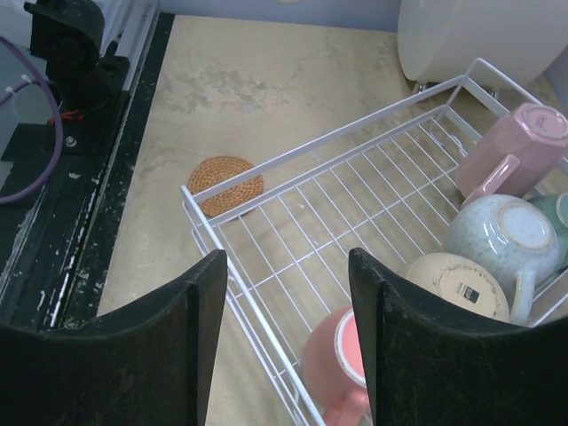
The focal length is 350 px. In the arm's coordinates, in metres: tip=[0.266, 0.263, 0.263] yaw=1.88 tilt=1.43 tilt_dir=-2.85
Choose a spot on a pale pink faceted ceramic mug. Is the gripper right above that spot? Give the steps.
Pale pink faceted ceramic mug: pixel (332, 361)
Where the gripper would land: (268, 354)
Offset right in the picture ≈ 0.039 m
Offset up in the picture ≈ -0.027 m
Picture right, in the arm's axes = (cos(yaw), sin(yaw)) = (cos(1.88), sin(1.88)) = (-0.304, 0.953)
Picture up, in the arm's axes = (-sin(yaw), cos(yaw)) = (-0.953, -0.304)
Move = offset right * picture right + offset up * picture up = 0.039 * (-0.304, 0.953) + (-0.027) * (-0.953, -0.304) = (0.014, 0.045) m
Goal = tip + move = (0.266, 0.263) + (0.014, 0.045) = (0.280, 0.308) m
Length of the move = sqrt(0.014^2 + 0.045^2) = 0.047 m
Lined up (within 0.02 m)? 0.047 >= 0.02, so no
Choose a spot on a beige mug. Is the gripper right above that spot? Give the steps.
Beige mug: pixel (448, 275)
Where the gripper would land: (268, 354)
Offset right in the picture ≈ 0.139 m
Offset up in the picture ≈ 0.038 m
Picture right, in the arm's axes = (cos(yaw), sin(yaw)) = (cos(1.88), sin(1.88)) = (-0.304, 0.953)
Picture up, in the arm's axes = (-sin(yaw), cos(yaw)) = (-0.953, -0.304)
Move = offset right * picture right + offset up * picture up = 0.139 * (-0.304, 0.953) + 0.038 * (-0.953, -0.304) = (-0.078, 0.121) m
Goal = tip + move = (0.266, 0.263) + (-0.078, 0.121) = (0.188, 0.384) m
Length of the move = sqrt((-0.078)^2 + 0.121^2) = 0.144 m
Lined up (within 0.02 m)? 0.144 >= 0.02, so no
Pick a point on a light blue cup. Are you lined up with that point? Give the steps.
Light blue cup: pixel (501, 232)
Where the gripper would land: (268, 354)
Offset right in the picture ≈ 0.204 m
Offset up in the picture ≈ 0.083 m
Picture right, in the arm's axes = (cos(yaw), sin(yaw)) = (cos(1.88), sin(1.88)) = (-0.304, 0.953)
Picture up, in the arm's axes = (-sin(yaw), cos(yaw)) = (-0.953, -0.304)
Move = offset right * picture right + offset up * picture up = 0.204 * (-0.304, 0.953) + 0.083 * (-0.953, -0.304) = (-0.141, 0.169) m
Goal = tip + move = (0.266, 0.263) + (-0.141, 0.169) = (0.125, 0.432) m
Length of the move = sqrt((-0.141)^2 + 0.169^2) = 0.220 m
Lined up (within 0.02 m)? 0.220 >= 0.02, so no
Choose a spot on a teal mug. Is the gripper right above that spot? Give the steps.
Teal mug: pixel (553, 204)
Where the gripper would land: (268, 354)
Offset right in the picture ≈ 0.296 m
Offset up in the picture ≈ 0.134 m
Picture right, in the arm's axes = (cos(yaw), sin(yaw)) = (cos(1.88), sin(1.88)) = (-0.304, 0.953)
Picture up, in the arm's axes = (-sin(yaw), cos(yaw)) = (-0.953, -0.304)
Move = offset right * picture right + offset up * picture up = 0.296 * (-0.304, 0.953) + 0.134 * (-0.953, -0.304) = (-0.218, 0.241) m
Goal = tip + move = (0.266, 0.263) + (-0.218, 0.241) = (0.048, 0.504) m
Length of the move = sqrt((-0.218)^2 + 0.241^2) = 0.325 m
Lined up (within 0.02 m)? 0.325 >= 0.02, so no
